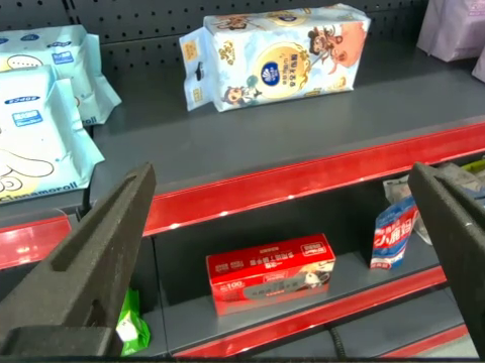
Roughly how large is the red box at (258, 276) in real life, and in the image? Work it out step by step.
True size ≈ 23.4 cm
Endpoints: (211, 286), (333, 262)
Size in pixels = √((333 − 211)² + (286 − 262)²) = 124 px
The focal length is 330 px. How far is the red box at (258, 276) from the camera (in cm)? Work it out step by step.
Distance from the camera = focal length × true size / size in pixels = 330 × 23.4 / 124 = 62.3 cm
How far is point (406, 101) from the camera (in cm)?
47.7
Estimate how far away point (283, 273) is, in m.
0.62
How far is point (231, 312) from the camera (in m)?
0.67
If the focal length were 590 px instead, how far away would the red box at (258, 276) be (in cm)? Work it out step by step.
Distance from the camera = focal length × true size / size in pixels = 590 × 23.4 / 124 = 111.3 cm
